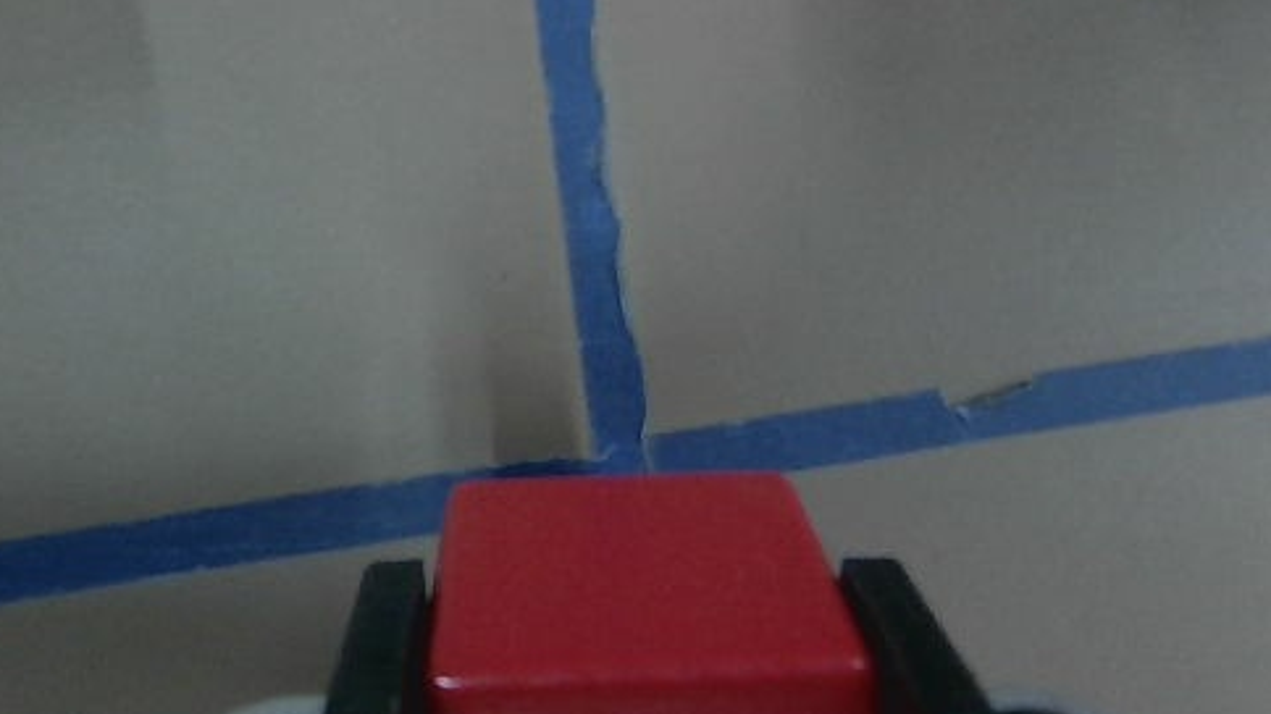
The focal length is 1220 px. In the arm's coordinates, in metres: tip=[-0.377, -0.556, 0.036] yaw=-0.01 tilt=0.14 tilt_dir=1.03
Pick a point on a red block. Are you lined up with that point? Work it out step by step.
Red block: at (639, 631)
Where the gripper would land: (629, 627)
Error right in the picture ≈ -0.002 m
Error up in the picture ≈ 0.007 m
Picture right, in the arm's axes = (cos(yaw), sin(yaw)) = (cos(-0.01), sin(-0.01)) = (1.000, -0.010)
Picture up, in the arm's axes = (-sin(yaw), cos(yaw)) = (0.010, 1.000)
Move = error right × picture right + error up × picture up = -0.002 × (1.000, -0.010) + 0.007 × (0.010, 1.000) = (-0.002, 0.007) m
Goal = tip + move = (-0.377, -0.556) + (-0.002, 0.007) = (-0.379, -0.549) m
Distance to move = √((-0.002)² + 0.007²) = 0.007 m
Lined up (within 0.02 m)? 0.007 < 0.02, so yes
